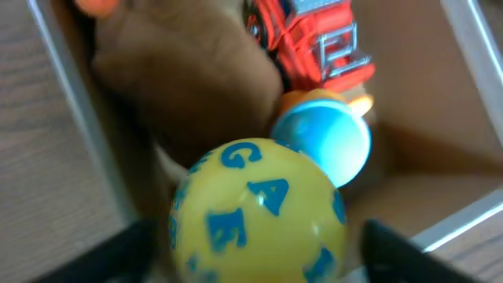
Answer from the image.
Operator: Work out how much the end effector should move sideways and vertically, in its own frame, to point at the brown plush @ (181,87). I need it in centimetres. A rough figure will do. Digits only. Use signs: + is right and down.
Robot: (-3, -4)
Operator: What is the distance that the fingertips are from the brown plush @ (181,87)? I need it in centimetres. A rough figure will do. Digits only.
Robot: 7
